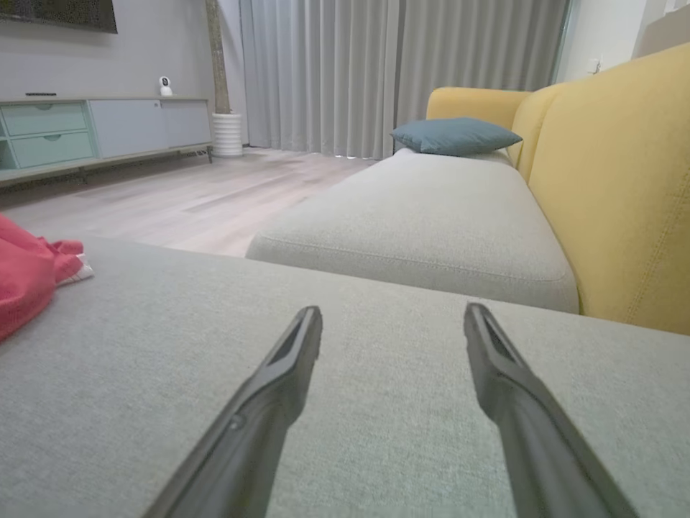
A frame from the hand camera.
> Estimate the camera's range to the spot at pixel x=317, y=78.
Maybe 3.72 m.
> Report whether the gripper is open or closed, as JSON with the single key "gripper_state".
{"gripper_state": "open"}
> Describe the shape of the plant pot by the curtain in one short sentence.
It is roughly cylindrical with ridged sides.
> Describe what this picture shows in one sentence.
Two gripper fingers reach over a grey upholstered surface in a living room with a yellow-backed sofa, a blue pillow, a low cabinet, grey curtains and some red fabric at the left edge.
